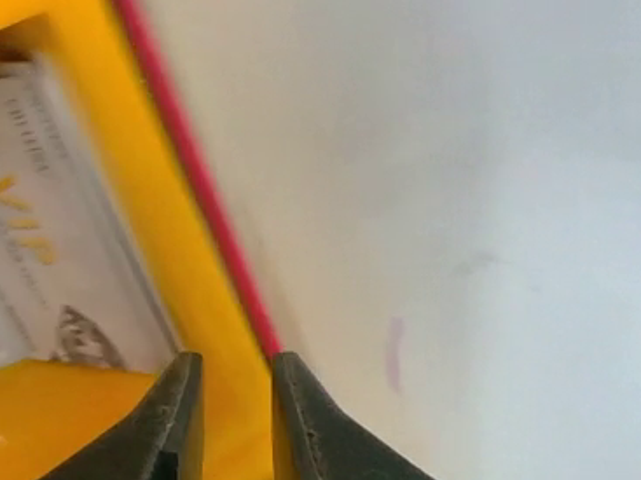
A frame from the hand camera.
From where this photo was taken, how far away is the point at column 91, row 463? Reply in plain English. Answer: The camera is 0.085 m from the point at column 91, row 463.
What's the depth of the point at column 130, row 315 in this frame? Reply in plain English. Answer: Looks like 0.184 m.
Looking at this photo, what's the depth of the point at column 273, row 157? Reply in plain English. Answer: It's roughly 0.198 m from the lens.
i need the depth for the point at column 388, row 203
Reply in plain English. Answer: It's about 0.199 m away.
